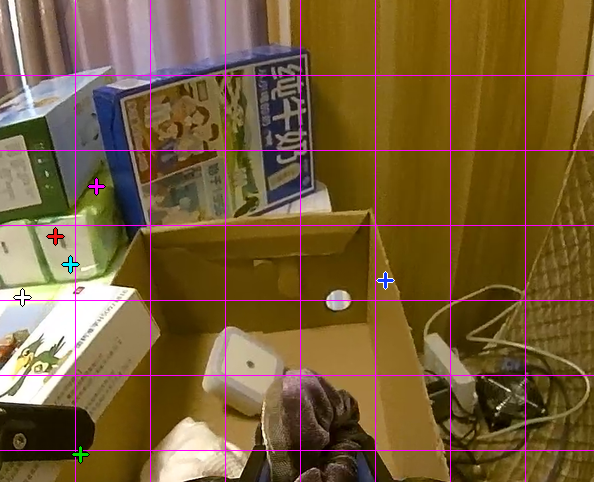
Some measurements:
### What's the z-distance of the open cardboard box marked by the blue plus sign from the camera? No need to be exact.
15 inches

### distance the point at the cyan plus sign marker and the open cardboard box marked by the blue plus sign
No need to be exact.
17 inches

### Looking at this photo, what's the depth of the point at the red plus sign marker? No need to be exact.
23 inches

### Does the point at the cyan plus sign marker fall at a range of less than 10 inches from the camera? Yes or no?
No

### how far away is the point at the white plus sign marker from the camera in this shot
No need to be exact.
23 inches

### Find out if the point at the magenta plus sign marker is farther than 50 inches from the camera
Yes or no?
No

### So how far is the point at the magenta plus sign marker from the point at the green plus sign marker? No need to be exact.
21 inches

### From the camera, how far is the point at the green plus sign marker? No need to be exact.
6 inches

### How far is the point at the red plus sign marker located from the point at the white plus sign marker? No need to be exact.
4 inches

